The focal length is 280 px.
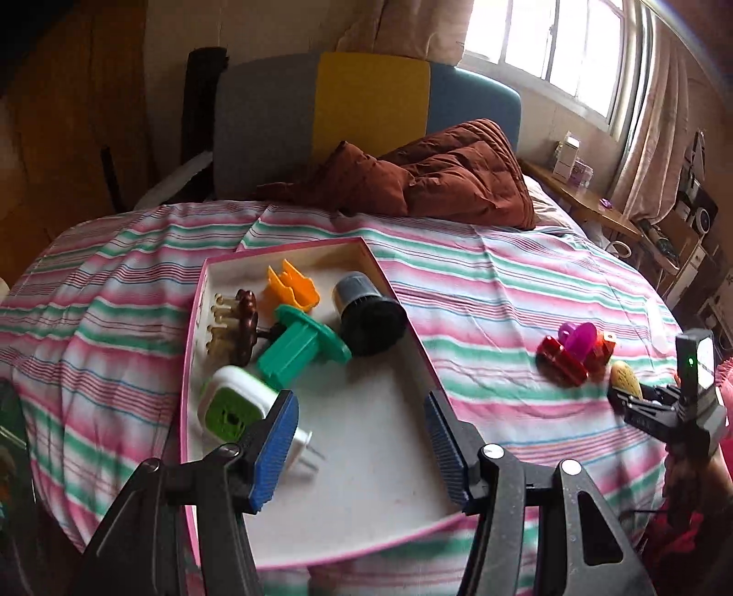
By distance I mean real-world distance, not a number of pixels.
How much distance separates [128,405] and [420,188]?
48.2 cm

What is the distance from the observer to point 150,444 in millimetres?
166

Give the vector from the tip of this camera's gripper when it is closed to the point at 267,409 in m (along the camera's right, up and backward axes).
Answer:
(-0.055, -0.019, -0.026)

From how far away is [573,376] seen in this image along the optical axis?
23.8 cm

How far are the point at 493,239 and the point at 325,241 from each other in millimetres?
280

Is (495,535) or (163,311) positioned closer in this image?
(495,535)

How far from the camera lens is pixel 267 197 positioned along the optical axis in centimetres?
45.1

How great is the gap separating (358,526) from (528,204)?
2.006ft

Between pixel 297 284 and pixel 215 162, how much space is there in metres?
0.904

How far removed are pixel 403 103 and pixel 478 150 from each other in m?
0.414

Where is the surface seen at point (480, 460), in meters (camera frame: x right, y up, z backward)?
(0.036, -0.042, -0.072)

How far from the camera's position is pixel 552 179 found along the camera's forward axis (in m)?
0.864

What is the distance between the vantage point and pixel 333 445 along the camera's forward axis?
18.9 centimetres

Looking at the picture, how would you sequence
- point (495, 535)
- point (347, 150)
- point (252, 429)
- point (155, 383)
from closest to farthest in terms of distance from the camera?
point (495, 535) → point (252, 429) → point (155, 383) → point (347, 150)

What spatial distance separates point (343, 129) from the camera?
77.1 cm

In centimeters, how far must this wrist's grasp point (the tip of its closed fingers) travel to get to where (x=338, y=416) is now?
8.6

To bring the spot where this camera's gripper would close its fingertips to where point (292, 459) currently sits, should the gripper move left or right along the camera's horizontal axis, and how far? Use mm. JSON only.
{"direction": "left", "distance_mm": 44}

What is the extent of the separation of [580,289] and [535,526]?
39.7 cm

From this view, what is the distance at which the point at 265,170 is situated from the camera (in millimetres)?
852

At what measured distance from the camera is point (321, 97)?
0.702 meters

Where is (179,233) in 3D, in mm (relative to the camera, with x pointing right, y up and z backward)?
(-288, 138, -369)

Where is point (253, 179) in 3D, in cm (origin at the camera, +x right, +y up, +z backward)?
(-38.2, 50.3, -86.8)

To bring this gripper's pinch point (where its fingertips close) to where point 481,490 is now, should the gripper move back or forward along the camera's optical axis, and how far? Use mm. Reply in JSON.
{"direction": "back", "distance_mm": 67}

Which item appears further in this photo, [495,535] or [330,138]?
[330,138]

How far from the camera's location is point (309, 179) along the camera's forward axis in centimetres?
39.1

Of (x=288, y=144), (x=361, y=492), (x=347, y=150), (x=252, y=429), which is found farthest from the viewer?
(x=288, y=144)

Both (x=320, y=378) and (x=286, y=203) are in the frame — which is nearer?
(x=320, y=378)
